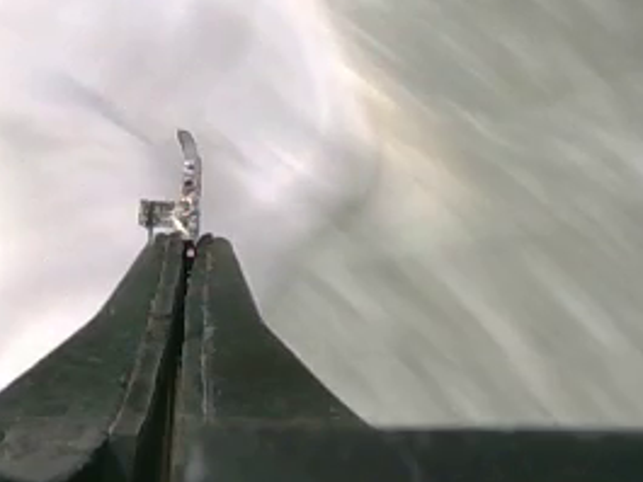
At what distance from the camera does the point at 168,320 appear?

10.8 cm

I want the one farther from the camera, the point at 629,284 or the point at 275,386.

the point at 629,284

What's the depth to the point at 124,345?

9.9 cm

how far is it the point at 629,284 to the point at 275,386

29.3 cm

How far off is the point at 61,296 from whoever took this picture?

39.1 cm

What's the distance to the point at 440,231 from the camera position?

37.5 cm

